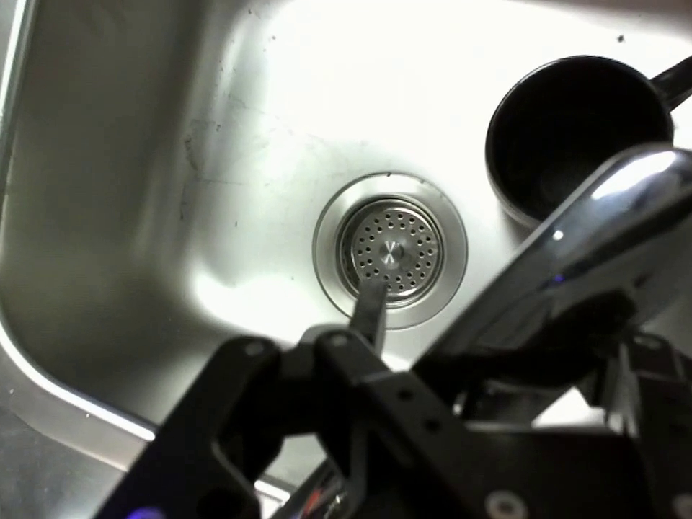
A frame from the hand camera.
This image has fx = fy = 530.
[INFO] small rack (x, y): not found
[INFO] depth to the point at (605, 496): 80 millimeters
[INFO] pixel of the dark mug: (577, 130)
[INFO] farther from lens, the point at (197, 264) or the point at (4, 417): the point at (197, 264)
